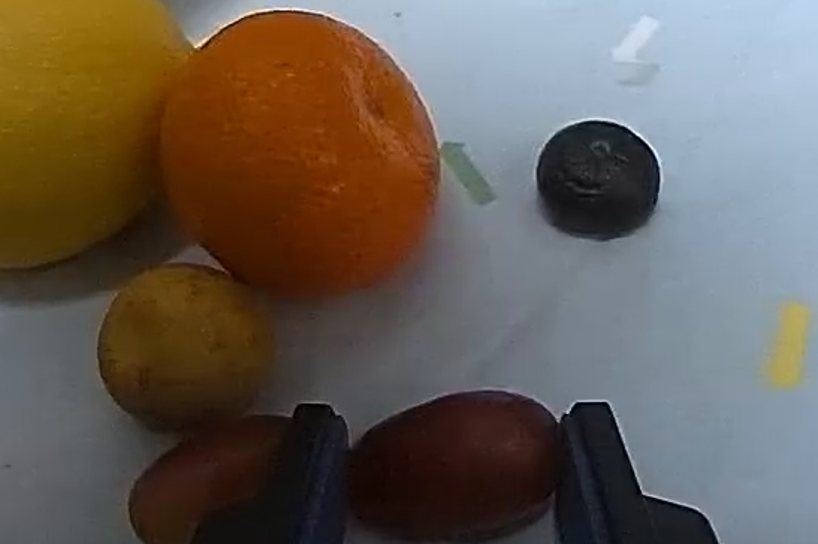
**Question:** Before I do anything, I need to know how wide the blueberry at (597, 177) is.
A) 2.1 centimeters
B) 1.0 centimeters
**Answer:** A

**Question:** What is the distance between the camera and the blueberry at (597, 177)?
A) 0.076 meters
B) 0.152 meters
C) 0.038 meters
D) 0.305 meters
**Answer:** B

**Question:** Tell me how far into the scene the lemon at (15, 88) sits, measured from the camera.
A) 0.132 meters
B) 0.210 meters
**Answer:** A

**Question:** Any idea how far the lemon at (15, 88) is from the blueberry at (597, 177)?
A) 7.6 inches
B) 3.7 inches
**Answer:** B

